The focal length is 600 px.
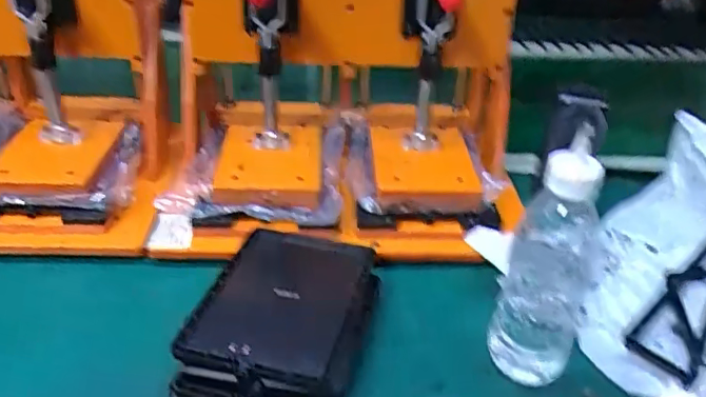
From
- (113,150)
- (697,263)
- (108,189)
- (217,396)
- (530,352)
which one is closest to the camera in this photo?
(217,396)

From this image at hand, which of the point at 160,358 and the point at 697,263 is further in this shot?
the point at 160,358

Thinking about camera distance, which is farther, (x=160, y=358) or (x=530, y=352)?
(x=160, y=358)

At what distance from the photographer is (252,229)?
0.57 metres

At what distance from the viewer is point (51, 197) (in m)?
0.57

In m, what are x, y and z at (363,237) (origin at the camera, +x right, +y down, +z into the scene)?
(0.010, 0.038, 0.585)

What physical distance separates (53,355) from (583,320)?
51.7cm

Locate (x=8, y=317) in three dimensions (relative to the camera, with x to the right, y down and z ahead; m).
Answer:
(-0.340, 0.118, 0.594)

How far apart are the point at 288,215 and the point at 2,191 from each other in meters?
0.27

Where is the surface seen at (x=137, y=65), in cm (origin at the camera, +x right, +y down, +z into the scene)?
(-23.0, -14.2, 63.9)

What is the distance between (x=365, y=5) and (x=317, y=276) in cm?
27.5

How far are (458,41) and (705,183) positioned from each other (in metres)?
0.29

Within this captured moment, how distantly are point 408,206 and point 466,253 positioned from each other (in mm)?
72

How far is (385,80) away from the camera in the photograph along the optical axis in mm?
646

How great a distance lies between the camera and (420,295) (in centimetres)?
57.0

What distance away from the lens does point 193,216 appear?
58.8cm

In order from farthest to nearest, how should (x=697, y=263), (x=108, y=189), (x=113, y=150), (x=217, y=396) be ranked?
(x=113, y=150), (x=108, y=189), (x=697, y=263), (x=217, y=396)

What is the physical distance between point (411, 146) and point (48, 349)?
43.0 centimetres

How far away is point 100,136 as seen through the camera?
2.188 feet

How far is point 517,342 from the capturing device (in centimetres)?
46.6

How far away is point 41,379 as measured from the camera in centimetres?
61.6

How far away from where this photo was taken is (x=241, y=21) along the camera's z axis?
0.62 m

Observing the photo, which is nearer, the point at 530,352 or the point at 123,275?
the point at 530,352
